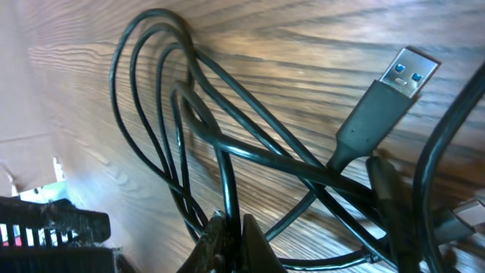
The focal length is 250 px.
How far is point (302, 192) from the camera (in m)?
0.13
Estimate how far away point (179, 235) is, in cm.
25.1
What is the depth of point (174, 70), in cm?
18.5
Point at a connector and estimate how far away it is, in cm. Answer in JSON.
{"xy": [386, 101], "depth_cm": 9.2}
